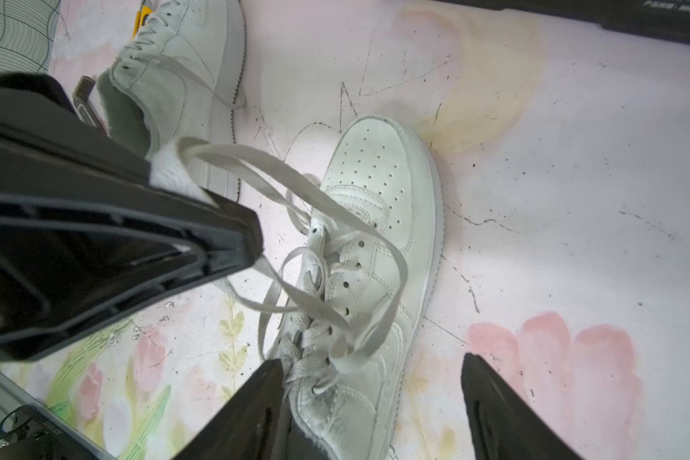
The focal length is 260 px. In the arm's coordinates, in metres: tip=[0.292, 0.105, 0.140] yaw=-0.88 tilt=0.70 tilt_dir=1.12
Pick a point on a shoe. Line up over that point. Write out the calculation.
Shoe: at (169, 84)
Going straight down, the gripper lands at: (415, 323)
Error right in the picture ≈ -0.215 m
Error up in the picture ≈ 0.189 m
Picture right, in the arm's axes = (cos(yaw), sin(yaw)) = (cos(-0.88), sin(-0.88)) = (0.637, -0.771)
Picture up, in the arm's axes = (-sin(yaw), cos(yaw)) = (0.771, 0.637)
Move = error right · picture right + error up · picture up = -0.215 · (0.637, -0.771) + 0.189 · (0.771, 0.637) = (0.009, 0.286) m
Goal = tip + move = (0.292, 0.105) + (0.009, 0.286) = (0.301, 0.391) m
Distance to move = √(0.009² + 0.286²) = 0.286 m
Lined up already (within 0.02 m)? 0.286 ≥ 0.02, so no
